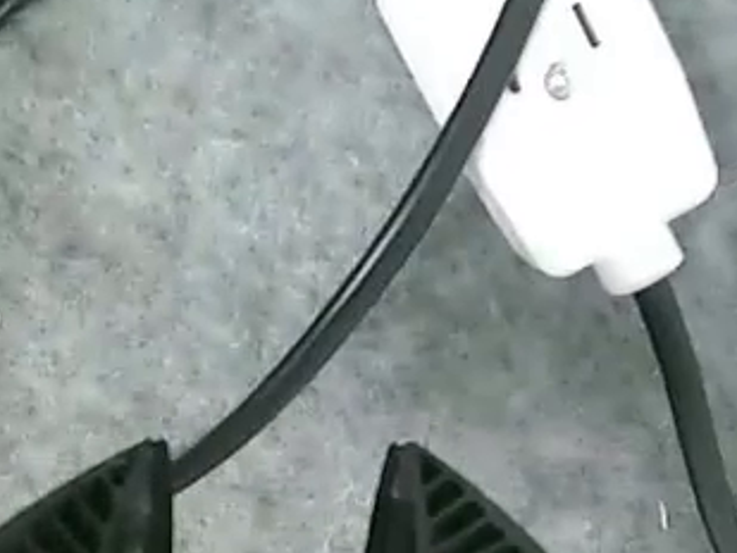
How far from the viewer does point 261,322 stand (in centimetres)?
17.4

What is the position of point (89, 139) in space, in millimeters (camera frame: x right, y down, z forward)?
(-43, -21, 164)

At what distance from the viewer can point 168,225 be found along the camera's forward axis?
0.169 meters

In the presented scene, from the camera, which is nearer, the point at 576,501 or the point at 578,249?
the point at 578,249

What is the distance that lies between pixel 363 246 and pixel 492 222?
0.021 m

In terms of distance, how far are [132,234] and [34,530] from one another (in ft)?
0.234

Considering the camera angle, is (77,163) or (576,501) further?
(576,501)

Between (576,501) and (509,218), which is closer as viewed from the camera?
(509,218)

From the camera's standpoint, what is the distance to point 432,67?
14.9 cm

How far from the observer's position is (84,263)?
169mm

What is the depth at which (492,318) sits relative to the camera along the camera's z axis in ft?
0.582

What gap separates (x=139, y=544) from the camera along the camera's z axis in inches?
4.29

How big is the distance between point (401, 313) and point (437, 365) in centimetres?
1.1

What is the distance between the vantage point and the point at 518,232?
153 millimetres

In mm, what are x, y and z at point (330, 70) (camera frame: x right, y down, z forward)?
(-6, -31, 165)

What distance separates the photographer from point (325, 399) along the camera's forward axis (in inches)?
7.04

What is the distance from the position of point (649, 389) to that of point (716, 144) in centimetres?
4.1
